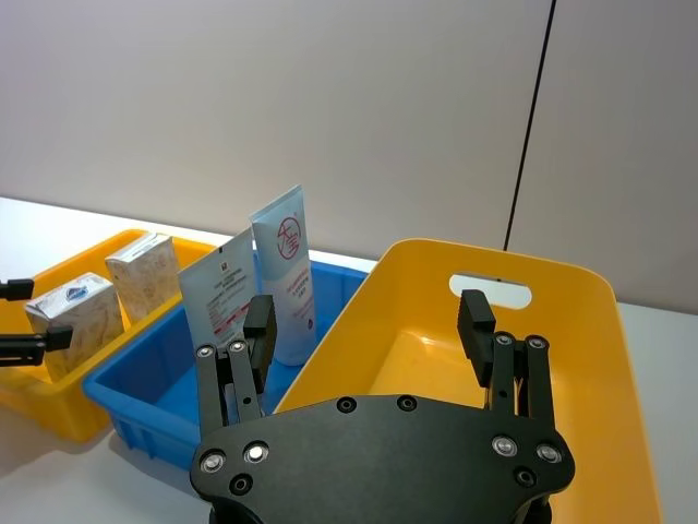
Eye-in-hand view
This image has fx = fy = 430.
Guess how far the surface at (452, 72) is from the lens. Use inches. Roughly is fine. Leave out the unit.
18

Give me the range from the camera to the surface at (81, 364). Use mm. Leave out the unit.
373

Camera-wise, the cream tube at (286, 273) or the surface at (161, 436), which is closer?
surface at (161, 436)

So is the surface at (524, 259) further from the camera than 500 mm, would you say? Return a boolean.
False

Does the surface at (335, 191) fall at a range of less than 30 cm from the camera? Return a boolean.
False

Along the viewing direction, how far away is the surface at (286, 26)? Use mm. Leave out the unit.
485

